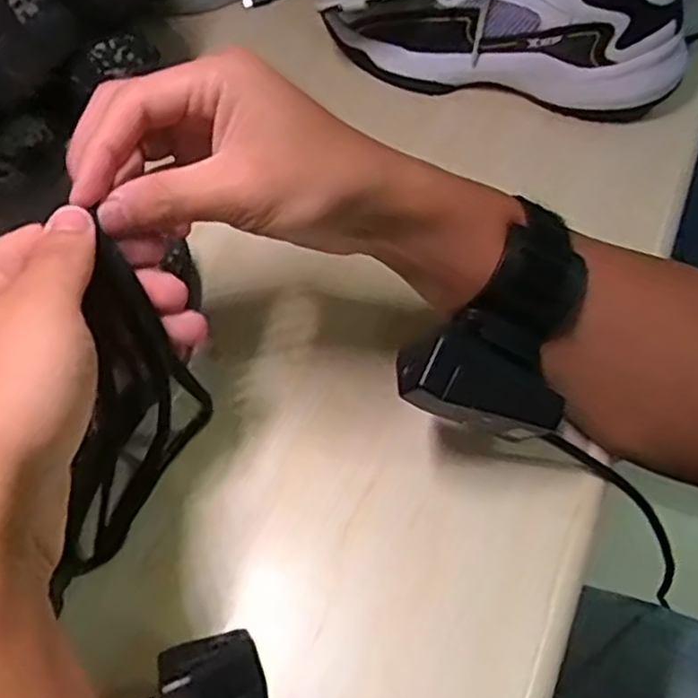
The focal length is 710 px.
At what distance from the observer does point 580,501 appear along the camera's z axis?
0.346m

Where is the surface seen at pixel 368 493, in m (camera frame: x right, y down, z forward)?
(0.009, 0.068, 0.351)

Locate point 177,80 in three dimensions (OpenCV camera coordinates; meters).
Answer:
(-0.063, -0.099, 0.252)

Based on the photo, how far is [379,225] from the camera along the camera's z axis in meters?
0.290

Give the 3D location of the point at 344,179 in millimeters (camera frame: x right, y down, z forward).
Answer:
(-2, -65, 270)

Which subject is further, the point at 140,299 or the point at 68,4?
the point at 68,4

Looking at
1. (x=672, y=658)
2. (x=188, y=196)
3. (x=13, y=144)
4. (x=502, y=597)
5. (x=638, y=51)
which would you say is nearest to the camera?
(x=188, y=196)

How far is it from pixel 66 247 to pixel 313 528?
0.587 feet

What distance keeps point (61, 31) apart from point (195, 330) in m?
0.263

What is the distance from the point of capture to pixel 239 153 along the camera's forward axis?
25.9cm

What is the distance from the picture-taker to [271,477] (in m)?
0.355

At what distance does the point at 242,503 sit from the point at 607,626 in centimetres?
31.0

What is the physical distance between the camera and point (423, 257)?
0.303m

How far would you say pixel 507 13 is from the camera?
0.462m

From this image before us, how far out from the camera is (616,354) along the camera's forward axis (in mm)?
313

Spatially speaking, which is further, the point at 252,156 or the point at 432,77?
the point at 432,77

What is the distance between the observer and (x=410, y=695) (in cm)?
30.5

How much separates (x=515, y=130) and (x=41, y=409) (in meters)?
0.435

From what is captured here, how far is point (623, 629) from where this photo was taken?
521 millimetres

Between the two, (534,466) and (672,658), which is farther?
(672,658)

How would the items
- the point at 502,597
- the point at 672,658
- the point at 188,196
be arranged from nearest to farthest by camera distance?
the point at 188,196 → the point at 502,597 → the point at 672,658

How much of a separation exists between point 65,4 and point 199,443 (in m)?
0.297

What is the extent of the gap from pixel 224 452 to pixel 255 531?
4.3 centimetres
